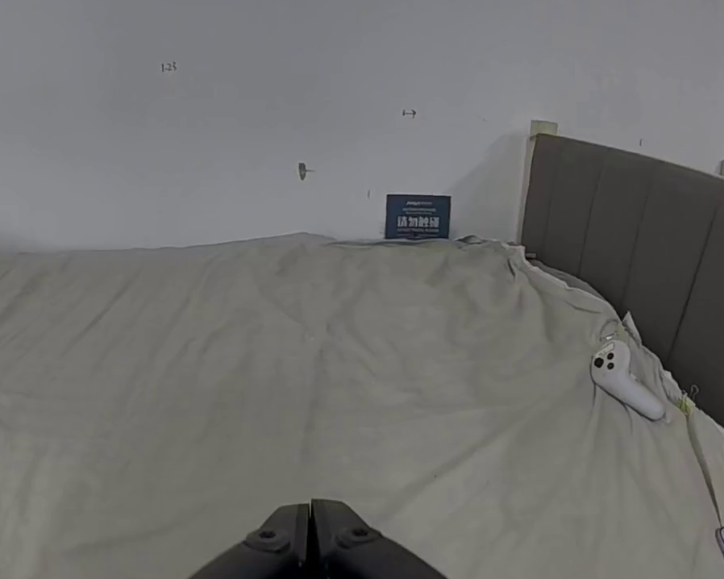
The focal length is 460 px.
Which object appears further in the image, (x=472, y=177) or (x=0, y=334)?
(x=472, y=177)

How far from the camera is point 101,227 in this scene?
1112 millimetres

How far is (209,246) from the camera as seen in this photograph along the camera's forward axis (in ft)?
3.667

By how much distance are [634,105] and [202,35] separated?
1.214m

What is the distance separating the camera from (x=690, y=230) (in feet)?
1.806

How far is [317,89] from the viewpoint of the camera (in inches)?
41.91

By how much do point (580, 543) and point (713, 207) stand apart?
1.533 feet

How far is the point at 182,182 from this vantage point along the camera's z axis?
110.4cm

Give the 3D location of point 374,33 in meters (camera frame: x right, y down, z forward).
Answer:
(0.042, -0.633, 1.026)

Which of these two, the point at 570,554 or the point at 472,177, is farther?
the point at 472,177

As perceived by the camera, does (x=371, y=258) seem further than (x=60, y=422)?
Yes

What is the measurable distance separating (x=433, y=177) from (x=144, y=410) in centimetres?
93.4

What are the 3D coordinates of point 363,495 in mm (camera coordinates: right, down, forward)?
(4, 195, 407)

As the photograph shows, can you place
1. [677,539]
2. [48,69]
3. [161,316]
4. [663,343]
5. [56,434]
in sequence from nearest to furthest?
[677,539] → [56,434] → [663,343] → [161,316] → [48,69]

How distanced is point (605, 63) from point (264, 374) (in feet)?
4.081

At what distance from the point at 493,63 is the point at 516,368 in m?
0.857

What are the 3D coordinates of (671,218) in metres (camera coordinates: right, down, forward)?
(0.470, -0.109, 0.594)

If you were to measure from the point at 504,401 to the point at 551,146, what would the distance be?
2.333 feet

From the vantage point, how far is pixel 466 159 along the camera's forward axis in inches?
46.30

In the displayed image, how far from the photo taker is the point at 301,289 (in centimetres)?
84.0

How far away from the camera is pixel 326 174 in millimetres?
1148

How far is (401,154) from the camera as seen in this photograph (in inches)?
45.37

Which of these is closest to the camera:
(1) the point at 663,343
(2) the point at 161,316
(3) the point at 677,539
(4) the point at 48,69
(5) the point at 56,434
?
(3) the point at 677,539
